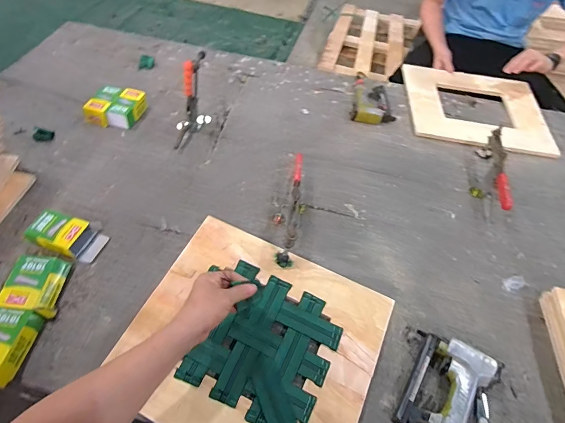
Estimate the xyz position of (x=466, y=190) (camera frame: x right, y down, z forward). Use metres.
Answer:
(0.491, -0.056, 1.025)

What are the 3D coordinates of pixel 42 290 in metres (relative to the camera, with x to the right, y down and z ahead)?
(-0.461, 0.151, 0.647)

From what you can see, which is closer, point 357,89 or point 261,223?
point 261,223

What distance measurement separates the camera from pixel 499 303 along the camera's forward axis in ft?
2.650

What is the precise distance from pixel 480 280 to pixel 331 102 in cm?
69.2

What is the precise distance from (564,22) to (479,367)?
2.052m

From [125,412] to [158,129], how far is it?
30.45 inches

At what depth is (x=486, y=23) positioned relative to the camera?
1.482 m

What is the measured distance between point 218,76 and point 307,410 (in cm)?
105.2

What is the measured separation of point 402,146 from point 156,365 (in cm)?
89.9

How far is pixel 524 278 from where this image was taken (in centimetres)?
84.7

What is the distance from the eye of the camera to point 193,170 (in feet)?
3.067

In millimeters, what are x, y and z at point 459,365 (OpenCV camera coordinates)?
(311, 274, 672)

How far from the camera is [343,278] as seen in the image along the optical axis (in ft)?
2.531

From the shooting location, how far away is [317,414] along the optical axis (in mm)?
598

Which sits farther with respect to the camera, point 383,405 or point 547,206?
point 547,206

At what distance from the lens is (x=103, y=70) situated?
3.653 ft

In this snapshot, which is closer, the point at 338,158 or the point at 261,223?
the point at 261,223

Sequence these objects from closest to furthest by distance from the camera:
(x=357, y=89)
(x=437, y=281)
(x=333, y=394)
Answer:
(x=333, y=394) < (x=437, y=281) < (x=357, y=89)

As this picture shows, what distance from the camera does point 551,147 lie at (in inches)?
45.63

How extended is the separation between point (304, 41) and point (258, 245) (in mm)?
2264

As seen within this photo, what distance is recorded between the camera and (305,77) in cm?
130.3

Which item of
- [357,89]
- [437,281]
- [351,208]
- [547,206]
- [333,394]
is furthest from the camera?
[357,89]
